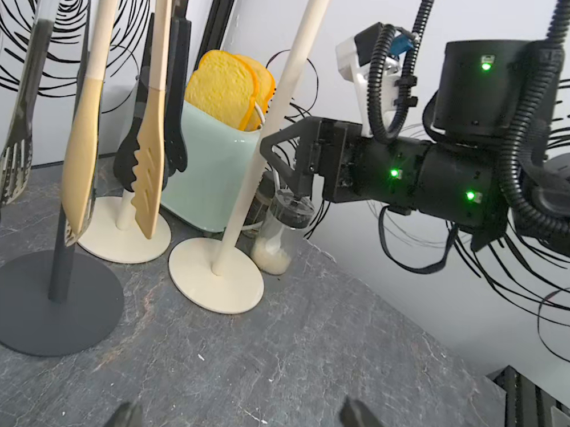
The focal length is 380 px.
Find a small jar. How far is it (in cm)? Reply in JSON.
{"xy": [290, 215], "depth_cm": 54.3}
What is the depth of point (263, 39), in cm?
74.3
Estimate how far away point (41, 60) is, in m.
0.265
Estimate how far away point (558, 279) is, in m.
0.548
